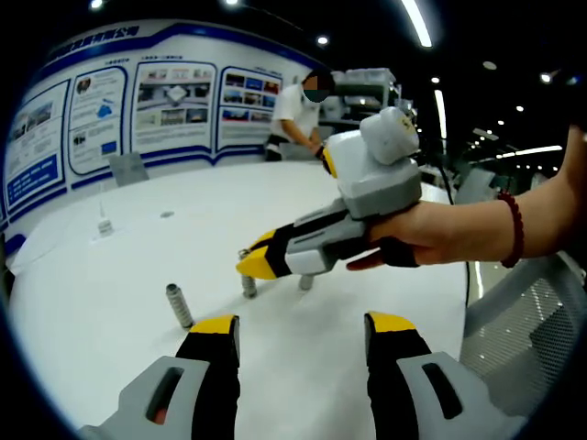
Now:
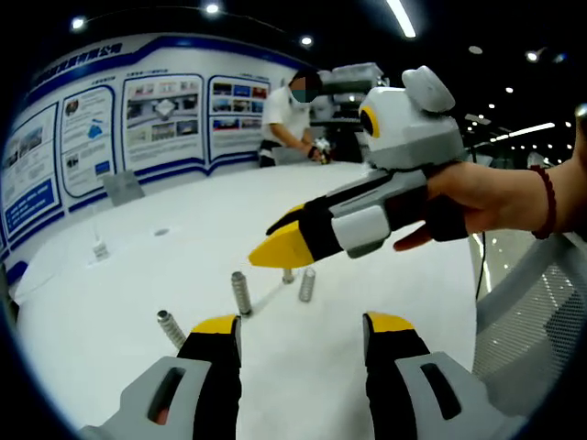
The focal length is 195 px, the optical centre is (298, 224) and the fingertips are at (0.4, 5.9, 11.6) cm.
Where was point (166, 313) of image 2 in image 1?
[175, 287]
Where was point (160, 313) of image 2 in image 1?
[168, 286]
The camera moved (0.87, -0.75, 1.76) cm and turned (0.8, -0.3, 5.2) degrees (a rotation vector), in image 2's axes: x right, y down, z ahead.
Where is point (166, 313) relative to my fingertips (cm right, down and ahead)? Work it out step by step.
Same point in image 1: (175, 287)
Lens distortion: too large to triangulate
Depth ~ 12.6 cm
Right of the camera ~ -11.4 cm
Down from the camera ~ 7.7 cm
Offset = (right, down, depth) - fingertips = (-11.4, 7.7, 12.6) - (0.4, 5.9, 11.6) = (-11.8, 1.8, 1.0) cm
Would the fingertips close on that exact spot? no
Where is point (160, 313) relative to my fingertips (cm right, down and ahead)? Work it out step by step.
Same point in image 1: (168, 286)
Lens distortion: too large to triangulate
Depth ~ 12.4 cm
Right of the camera ~ -12.0 cm
Down from the camera ~ 7.7 cm
Offset = (right, down, depth) - fingertips = (-12.0, 7.7, 12.4) - (0.4, 5.9, 11.6) = (-12.4, 1.8, 0.8) cm
Would the fingertips close on that exact spot? no
